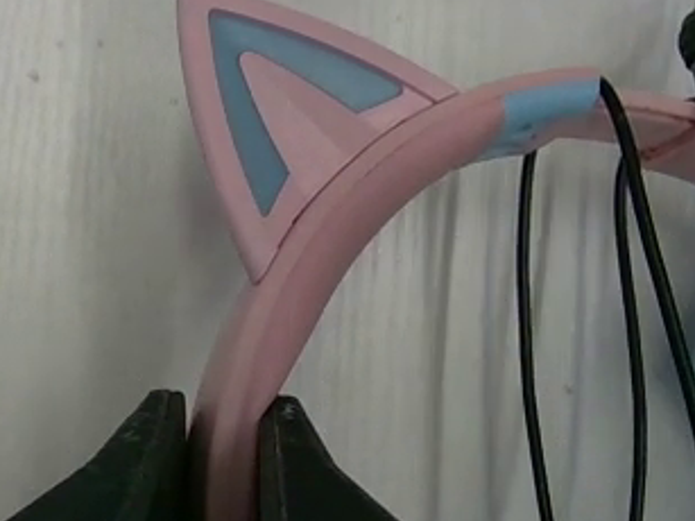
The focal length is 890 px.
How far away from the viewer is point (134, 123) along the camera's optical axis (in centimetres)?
19.9

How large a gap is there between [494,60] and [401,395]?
85mm

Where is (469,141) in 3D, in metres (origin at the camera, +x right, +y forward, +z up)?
(0.021, 0.158, 0.020)

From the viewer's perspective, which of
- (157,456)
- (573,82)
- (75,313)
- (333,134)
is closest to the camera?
(157,456)

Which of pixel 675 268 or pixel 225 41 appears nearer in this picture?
pixel 225 41

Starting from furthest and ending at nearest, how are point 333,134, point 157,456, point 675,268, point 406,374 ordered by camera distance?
1. point 675,268
2. point 406,374
3. point 333,134
4. point 157,456

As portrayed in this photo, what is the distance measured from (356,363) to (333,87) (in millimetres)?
79

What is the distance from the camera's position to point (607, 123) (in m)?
0.181

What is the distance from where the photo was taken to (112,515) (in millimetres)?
89

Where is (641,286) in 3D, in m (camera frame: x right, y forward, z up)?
(0.074, 0.233, -0.007)

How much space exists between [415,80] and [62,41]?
86 millimetres

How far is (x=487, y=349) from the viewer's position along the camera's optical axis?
22.0 cm

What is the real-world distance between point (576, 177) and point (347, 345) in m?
0.073

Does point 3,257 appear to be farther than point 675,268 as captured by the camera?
No

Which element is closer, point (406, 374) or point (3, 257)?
point (3, 257)

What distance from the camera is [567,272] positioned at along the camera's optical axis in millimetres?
227

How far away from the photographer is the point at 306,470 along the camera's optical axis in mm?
105

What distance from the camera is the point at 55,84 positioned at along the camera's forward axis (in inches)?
7.64

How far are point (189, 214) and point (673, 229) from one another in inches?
4.92

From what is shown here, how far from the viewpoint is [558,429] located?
0.737 ft

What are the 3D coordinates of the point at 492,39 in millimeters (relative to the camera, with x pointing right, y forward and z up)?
(35, 225, 54)

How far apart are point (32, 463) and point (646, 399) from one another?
0.152m

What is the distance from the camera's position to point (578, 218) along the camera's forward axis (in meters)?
0.229
